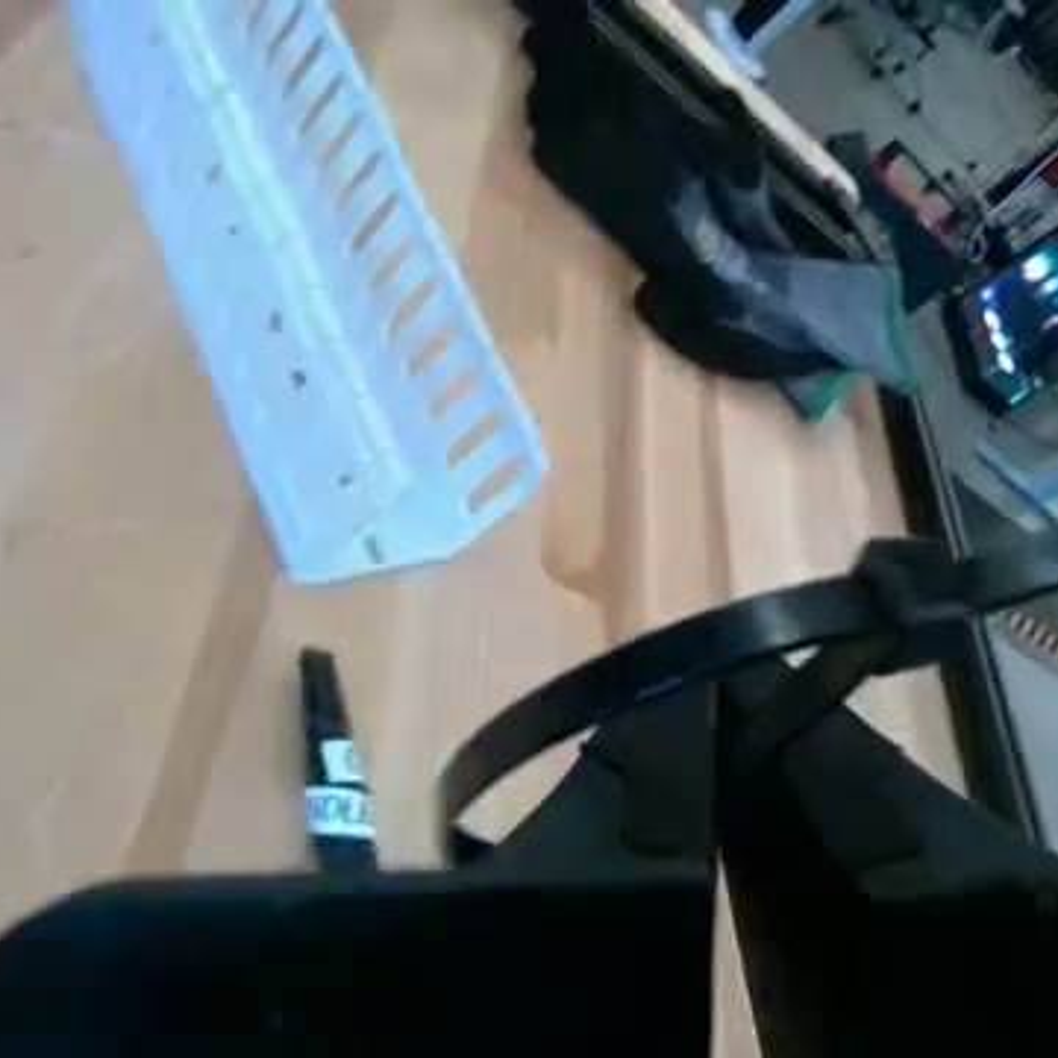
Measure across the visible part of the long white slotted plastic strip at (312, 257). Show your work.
True span: about 6.8 cm
Endpoints: (184, 309), (427, 211)
Span in the image = sqrt((427 - 184)^2 + (309 - 211)^2) = 262 px
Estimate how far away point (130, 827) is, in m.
0.178
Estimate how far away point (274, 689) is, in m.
0.213
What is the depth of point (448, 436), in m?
0.258
